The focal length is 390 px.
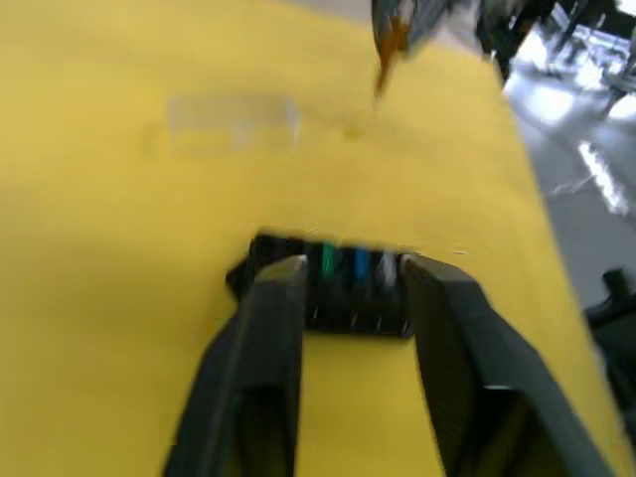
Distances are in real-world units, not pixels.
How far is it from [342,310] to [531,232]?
0.634 ft

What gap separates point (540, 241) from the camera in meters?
0.297

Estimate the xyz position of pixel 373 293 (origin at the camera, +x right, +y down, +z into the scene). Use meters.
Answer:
(0.028, 0.029, 0.195)

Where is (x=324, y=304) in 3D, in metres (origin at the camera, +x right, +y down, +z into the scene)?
(0.004, 0.034, 0.191)

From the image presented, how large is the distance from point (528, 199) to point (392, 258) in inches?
7.51

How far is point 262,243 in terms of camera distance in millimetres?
202

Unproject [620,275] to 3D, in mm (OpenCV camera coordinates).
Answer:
(462, 63, 586)

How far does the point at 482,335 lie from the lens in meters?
0.065

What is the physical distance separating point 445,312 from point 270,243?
141 millimetres

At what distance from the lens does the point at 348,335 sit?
208mm

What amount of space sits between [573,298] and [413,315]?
234 millimetres

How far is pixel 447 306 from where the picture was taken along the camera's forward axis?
0.231 ft

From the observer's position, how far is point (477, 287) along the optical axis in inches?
2.92

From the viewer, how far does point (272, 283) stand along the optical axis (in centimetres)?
7.5

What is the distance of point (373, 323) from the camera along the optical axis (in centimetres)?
19.7

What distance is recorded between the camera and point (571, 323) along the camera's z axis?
25.1 centimetres

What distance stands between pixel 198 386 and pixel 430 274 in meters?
0.050
